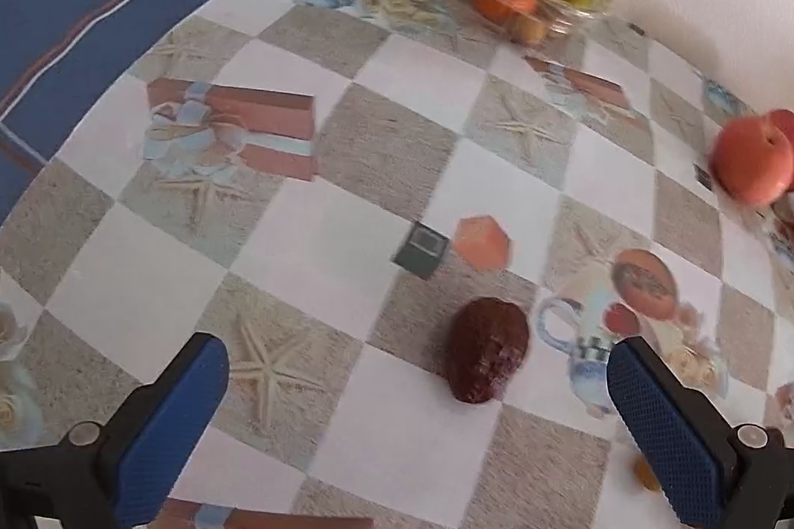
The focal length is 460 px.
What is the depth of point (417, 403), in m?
0.180
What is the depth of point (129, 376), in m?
0.149
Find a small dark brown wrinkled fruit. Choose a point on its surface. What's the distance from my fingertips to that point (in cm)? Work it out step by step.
Where the fingertips would meet: pixel (412, 321), depth ≈ 13.1 cm
Small dark brown wrinkled fruit: pixel (487, 350), depth ≈ 17.2 cm
Ahead = object depth − fingertip depth = 17.2 − 13.1 = 4.1 cm
Right of the fingertips ≈ 2.9 cm
Down from the fingertips ≈ 2.4 cm
Total distance = √(ahead² + right² + down²) = √(4.1² + 2.9² + 2.4²) = 5.6 cm
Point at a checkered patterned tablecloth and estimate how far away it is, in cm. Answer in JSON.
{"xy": [481, 163], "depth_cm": 24.8}
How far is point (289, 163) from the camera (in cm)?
21.7
